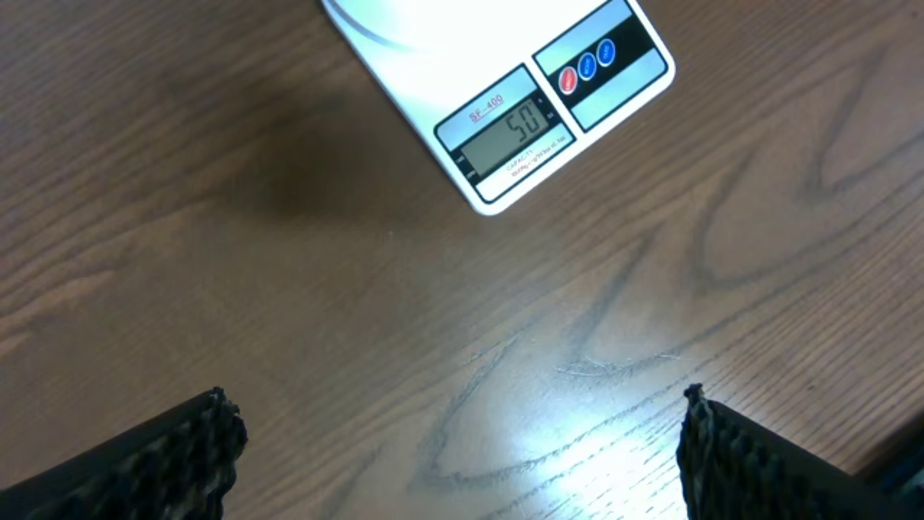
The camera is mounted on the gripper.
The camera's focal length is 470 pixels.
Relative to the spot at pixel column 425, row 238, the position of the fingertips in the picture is lower.
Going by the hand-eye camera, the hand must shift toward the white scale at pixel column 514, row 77 up.
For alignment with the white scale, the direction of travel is right.
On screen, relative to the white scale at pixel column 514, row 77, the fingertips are lower.
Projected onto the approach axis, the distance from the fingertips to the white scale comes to 221 millimetres.
